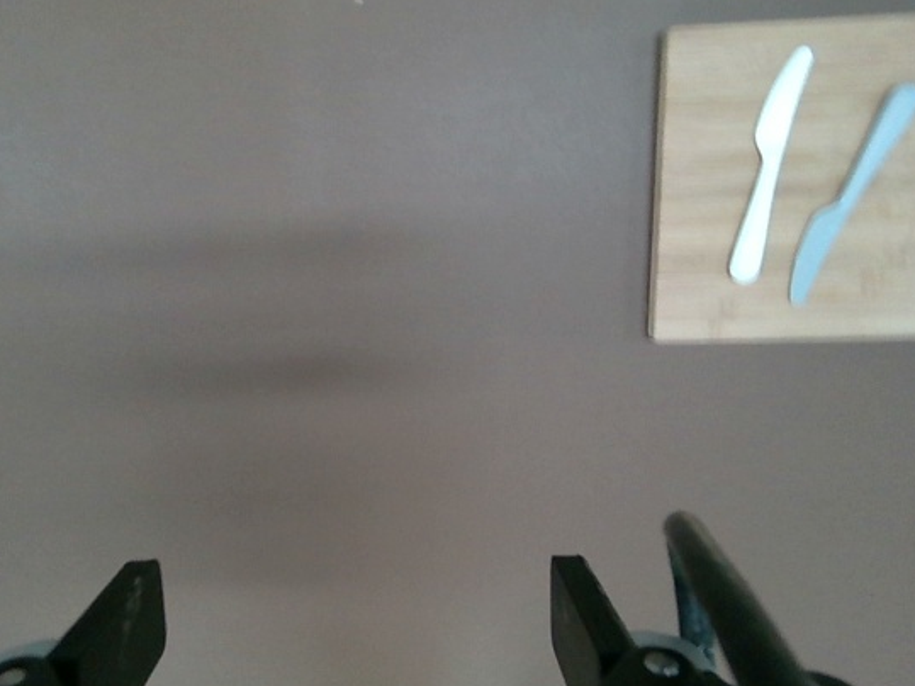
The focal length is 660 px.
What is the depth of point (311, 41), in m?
0.504
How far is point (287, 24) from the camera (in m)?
0.502
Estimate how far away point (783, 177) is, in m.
0.495
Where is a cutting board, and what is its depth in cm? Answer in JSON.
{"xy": [876, 289], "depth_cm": 51.3}
